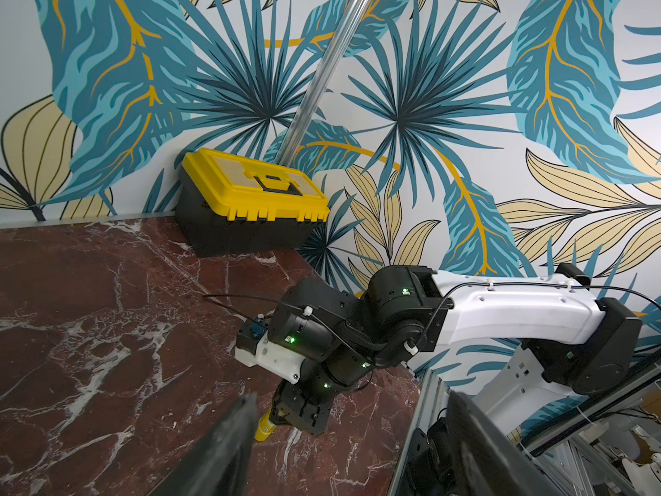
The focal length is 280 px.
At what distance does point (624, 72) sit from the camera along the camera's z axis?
0.489 metres

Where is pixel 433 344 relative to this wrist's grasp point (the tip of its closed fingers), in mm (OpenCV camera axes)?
(96, 39, 172)

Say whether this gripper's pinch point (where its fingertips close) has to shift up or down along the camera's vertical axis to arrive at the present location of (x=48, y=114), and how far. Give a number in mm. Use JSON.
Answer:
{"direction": "up", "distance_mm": 238}

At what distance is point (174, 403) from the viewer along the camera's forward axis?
1.377 feet

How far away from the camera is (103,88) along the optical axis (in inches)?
18.85

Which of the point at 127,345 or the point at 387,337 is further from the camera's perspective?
the point at 127,345

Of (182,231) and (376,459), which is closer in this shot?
(376,459)

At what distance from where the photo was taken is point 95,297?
47.0cm

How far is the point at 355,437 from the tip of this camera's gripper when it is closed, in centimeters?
52.0

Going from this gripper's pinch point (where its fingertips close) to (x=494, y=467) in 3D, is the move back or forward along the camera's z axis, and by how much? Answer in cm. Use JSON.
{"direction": "back", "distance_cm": 3.2}

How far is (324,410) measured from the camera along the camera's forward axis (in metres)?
0.348

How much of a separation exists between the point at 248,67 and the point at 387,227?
1.635ft

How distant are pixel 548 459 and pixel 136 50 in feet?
4.397

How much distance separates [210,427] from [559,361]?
481 millimetres

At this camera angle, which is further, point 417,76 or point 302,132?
point 302,132

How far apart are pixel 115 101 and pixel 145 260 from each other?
26.4cm

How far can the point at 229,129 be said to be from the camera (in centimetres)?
71.0

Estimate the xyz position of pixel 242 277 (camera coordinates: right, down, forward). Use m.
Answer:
(-0.203, 0.066, 0.672)

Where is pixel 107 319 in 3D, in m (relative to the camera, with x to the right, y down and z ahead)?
(-0.341, 0.103, 0.454)

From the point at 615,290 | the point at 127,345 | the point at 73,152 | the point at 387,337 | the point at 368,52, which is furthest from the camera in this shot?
the point at 368,52

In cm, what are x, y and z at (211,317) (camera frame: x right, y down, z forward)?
(-22.5, 12.5, 55.3)

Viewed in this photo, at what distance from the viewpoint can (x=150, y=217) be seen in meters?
0.655

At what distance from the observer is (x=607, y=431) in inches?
38.57

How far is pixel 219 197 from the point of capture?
0.564 meters

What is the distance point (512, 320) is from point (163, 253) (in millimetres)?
627

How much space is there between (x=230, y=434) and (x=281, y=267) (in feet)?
2.329

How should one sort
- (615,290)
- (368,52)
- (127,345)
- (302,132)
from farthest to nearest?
(302,132), (368,52), (615,290), (127,345)
